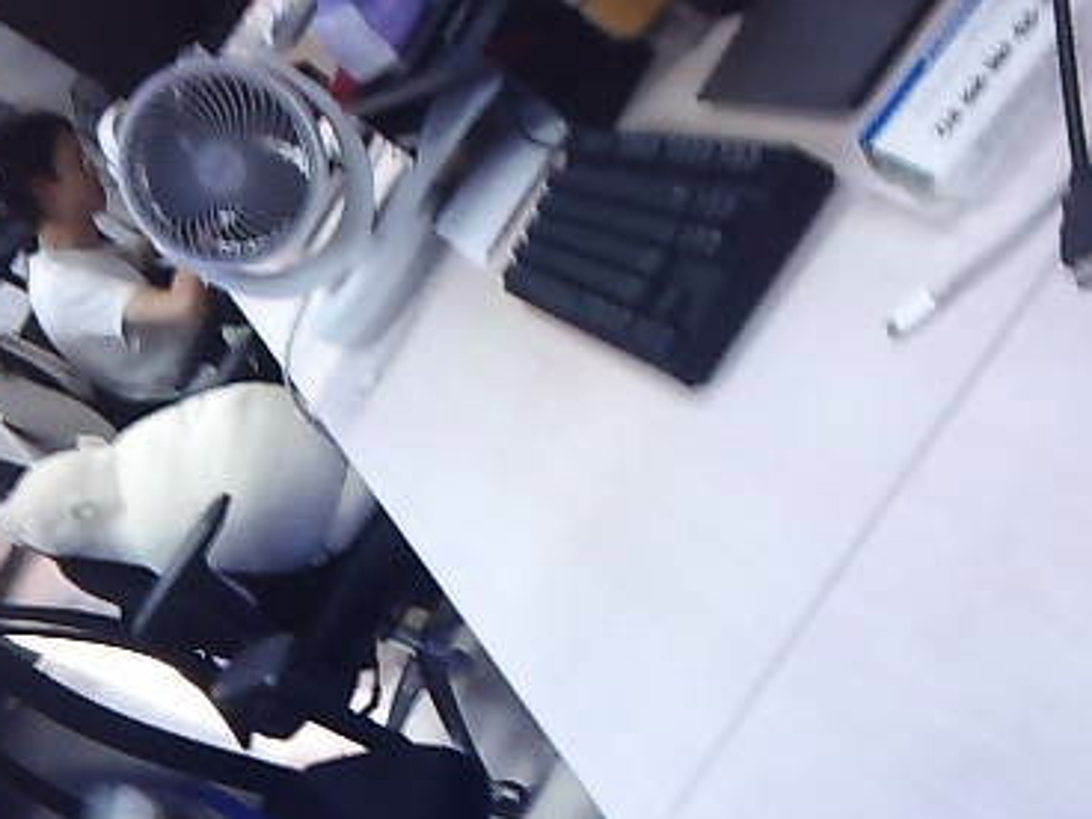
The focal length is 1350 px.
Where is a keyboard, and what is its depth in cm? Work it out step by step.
Pixel: (660, 235)
Edges: (609, 341), (711, 140)
Span in the image = sqrt((711 - 609)**2 + (341 - 140)**2) = 225 px
Real span ~ 12.9 cm
Distance from the camera = focal length * real span / span in the image = 1350 * 12.9 / 225 = 77.4 cm
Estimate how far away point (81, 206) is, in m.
3.058
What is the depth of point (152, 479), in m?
2.128
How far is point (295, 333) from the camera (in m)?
1.692
